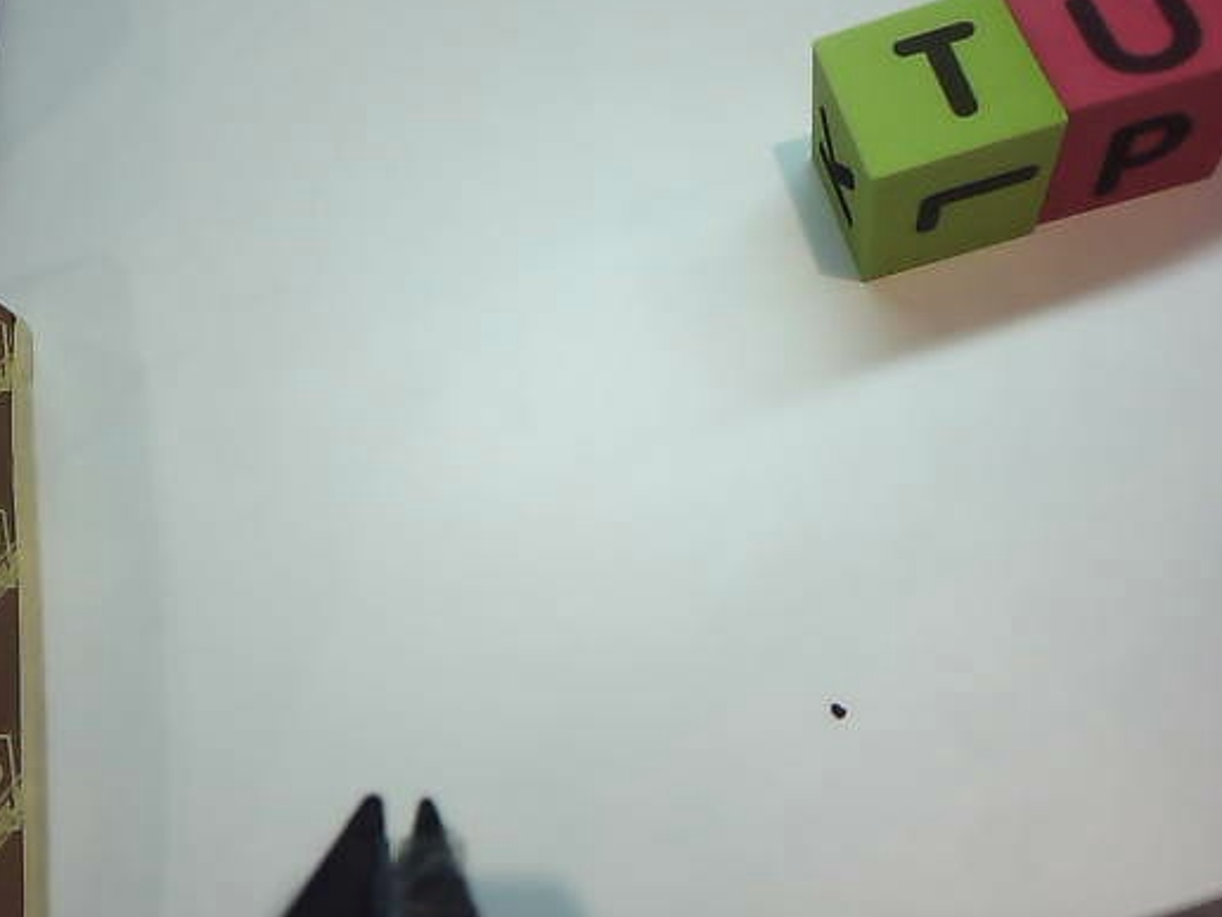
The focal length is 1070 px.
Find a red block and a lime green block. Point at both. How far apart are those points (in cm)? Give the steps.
Red block: pixel (1130, 17), depth ≈ 27.9 cm
Lime green block: pixel (936, 105), depth ≈ 28.2 cm
Gap across the image ≈ 5.4 cm
Depth gap = 28.2 - 27.9 = 0.3 cm
Total distance = sqrt(gap across the image^2 + depth gap^2) = sqrt(5.4^2 + 0.3^2) = 5.4 cm
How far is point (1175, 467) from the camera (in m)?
0.276
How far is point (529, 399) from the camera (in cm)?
33.4
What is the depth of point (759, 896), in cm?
25.8
